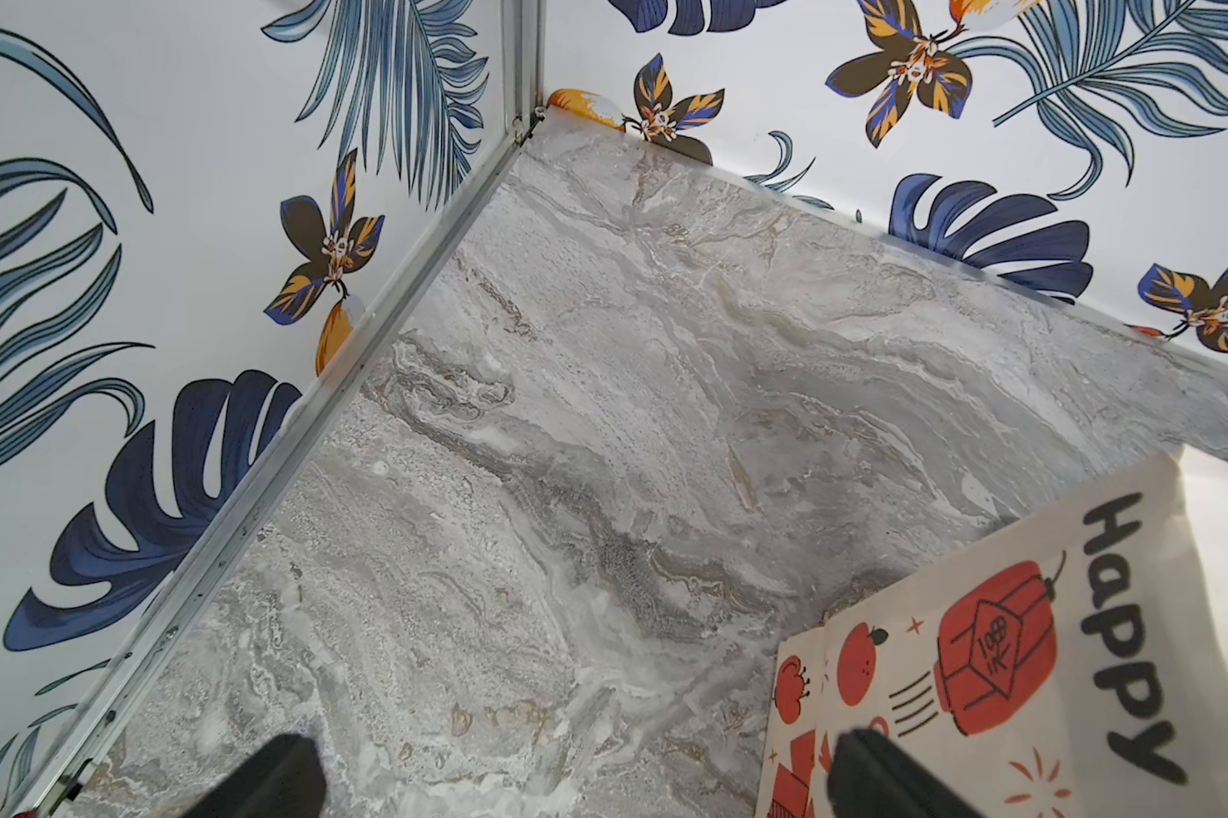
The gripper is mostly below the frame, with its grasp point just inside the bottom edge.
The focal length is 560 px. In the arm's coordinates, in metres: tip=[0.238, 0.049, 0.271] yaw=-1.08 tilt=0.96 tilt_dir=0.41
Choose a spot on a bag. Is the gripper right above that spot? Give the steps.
Bag: pixel (1141, 652)
Spot straight below the gripper: (529, 769)
Offset right in the image: about 0.142 m
Offset up in the image: about 0.022 m
Image right, in the arm's axes = (cos(yaw), sin(yaw)) = (cos(-1.08), sin(-1.08)) = (0.471, -0.882)
Image up, in the arm's axes = (-sin(yaw), cos(yaw)) = (0.882, 0.471)
Move = offset right * image right + offset up * image up = 0.142 * (0.471, -0.882) + 0.022 * (0.882, 0.471) = (0.086, -0.115) m
Target = tip + move = (0.238, 0.049) + (0.086, -0.115) = (0.324, -0.066) m
Distance to move = sqrt(0.086^2 + (-0.115)^2) = 0.144 m
Lined up (within 0.02 m)? 0.144 >= 0.02, so no
